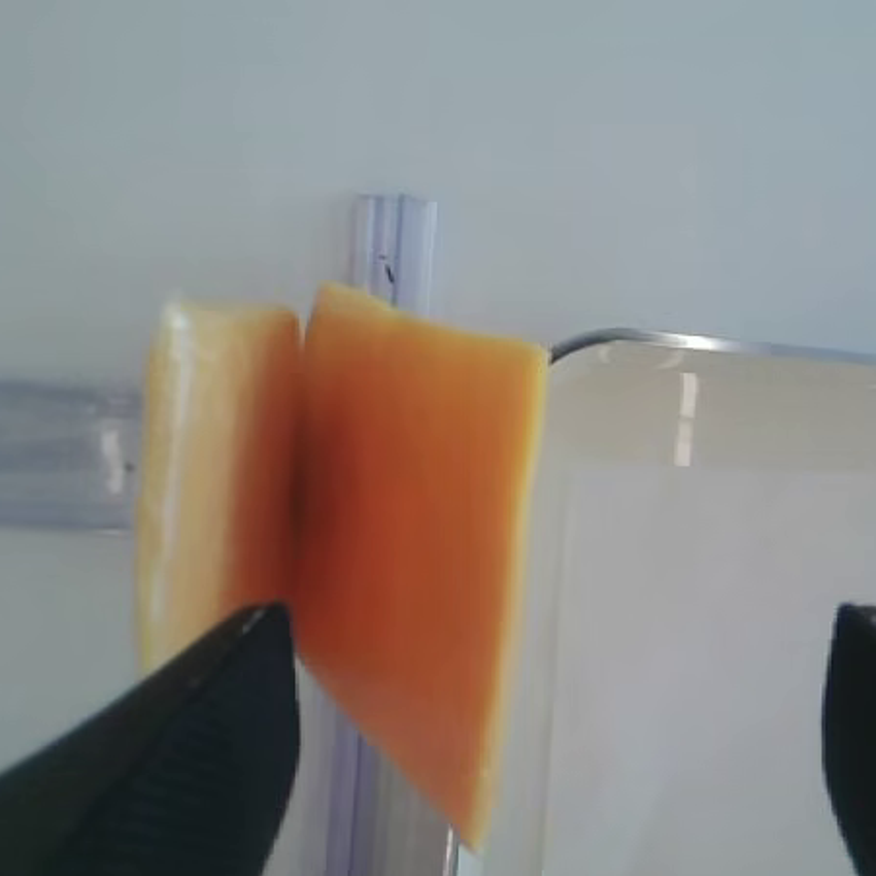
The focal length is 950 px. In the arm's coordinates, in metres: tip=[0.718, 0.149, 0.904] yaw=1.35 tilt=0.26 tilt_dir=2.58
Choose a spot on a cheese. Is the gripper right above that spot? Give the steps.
Cheese: pixel (418, 408)
Going straight down, the gripper lands at: (543, 573)
Gap right in the image ≈ -0.021 m
Gap up in the image ≈ 0.025 m
Image right, in the arm's axes = (cos(yaw), sin(yaw)) = (cos(1.35), sin(1.35)) = (0.219, 0.976)
Image up, in the arm's axes = (-sin(yaw), cos(yaw)) = (-0.976, 0.219)
Move = gap right × image right + gap up × image up = -0.021 × (0.219, 0.976) + 0.025 × (-0.976, 0.219) = (-0.029, -0.015) m
Target = tip + move = (0.718, 0.149) + (-0.029, -0.015) = (0.689, 0.134) m
Length of the move = √((-0.029)² + (-0.015)²) = 0.033 m
Lined up (within 0.02 m)? 0.033 ≥ 0.02, so no
